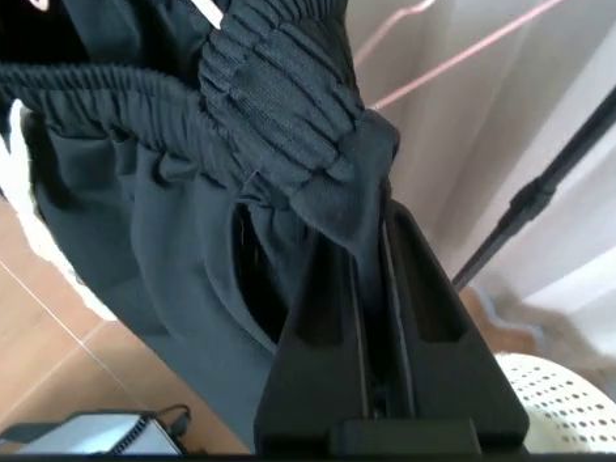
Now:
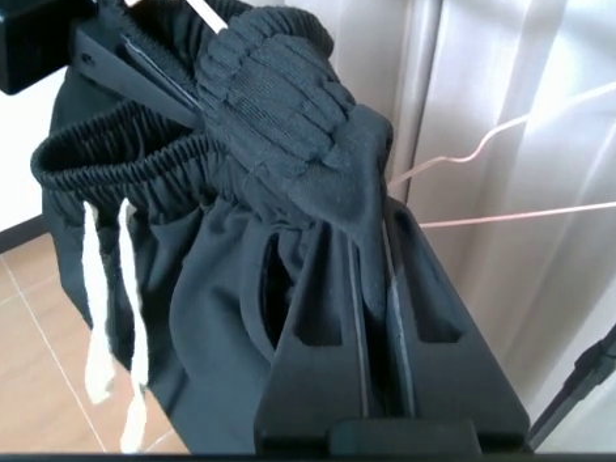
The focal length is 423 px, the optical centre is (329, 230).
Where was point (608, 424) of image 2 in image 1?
[536, 249]
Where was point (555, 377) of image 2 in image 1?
[492, 211]
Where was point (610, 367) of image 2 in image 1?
[543, 203]
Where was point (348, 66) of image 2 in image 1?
out of view
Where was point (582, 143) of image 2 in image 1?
out of view
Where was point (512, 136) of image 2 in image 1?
out of view
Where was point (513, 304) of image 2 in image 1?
[455, 144]
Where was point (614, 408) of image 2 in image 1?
[542, 235]
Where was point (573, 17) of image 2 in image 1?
out of view
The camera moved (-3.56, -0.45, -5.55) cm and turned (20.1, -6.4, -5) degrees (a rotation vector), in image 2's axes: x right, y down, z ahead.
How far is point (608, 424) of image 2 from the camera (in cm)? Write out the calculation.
Match in image 1: (536, 249)
Lens distortion: too large to triangulate
Estimated depth ~ 93.8 cm
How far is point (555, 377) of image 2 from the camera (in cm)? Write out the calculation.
Match in image 1: (492, 211)
Lens distortion: small
With the camera's turn undone = (492, 211) rotated by (-20.1, 6.4, 5) degrees = (555, 385)
Disparity in y = 385 - 377 = 8 px, too small to triangulate
Estimated depth ~ 92.8 cm
